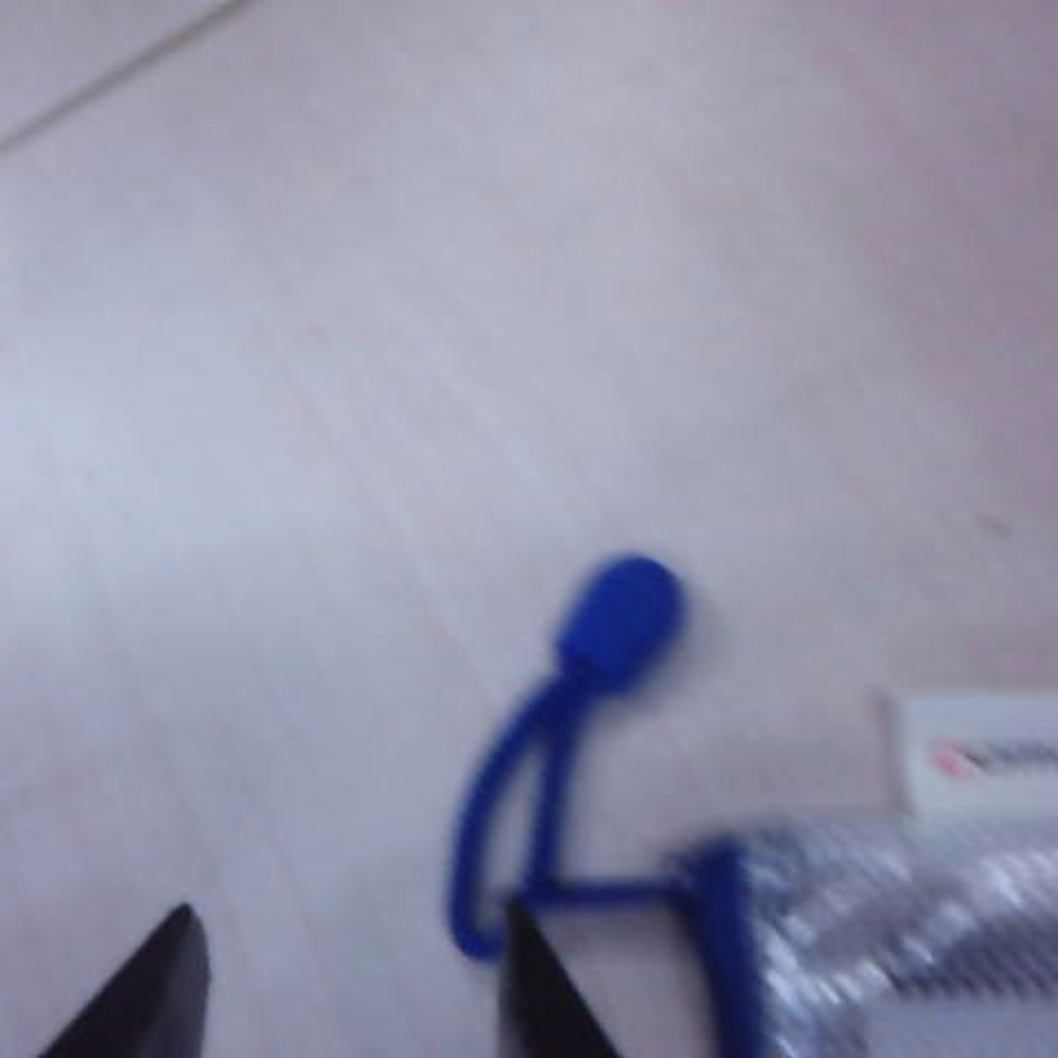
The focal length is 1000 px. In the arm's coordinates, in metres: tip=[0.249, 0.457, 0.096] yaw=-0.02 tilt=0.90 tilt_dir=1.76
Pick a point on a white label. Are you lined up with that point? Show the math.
White label: at (981, 750)
Where the gripper would land if lowered vertically: (486, 901)
Offset right in the picture ~ 0.068 m
Offset up in the picture ~ 0.021 m
Picture right, in the arm's axes = (cos(yaw), sin(yaw)) = (cos(-0.02), sin(-0.02)) = (1.000, -0.020)
Picture up, in the arm's axes = (-sin(yaw), cos(yaw)) = (0.020, 1.000)
Move = offset right * picture right + offset up * picture up = 0.068 * (1.000, -0.020) + 0.021 * (0.020, 1.000) = (0.068, 0.020) m
Goal = tip + move = (0.249, 0.457) + (0.068, 0.020) = (0.317, 0.477) m
Distance to move = sqrt(0.068**2 + 0.020**2) = 0.071 m
Lined up (within 0.02 m)? 0.071 >= 0.02, so no
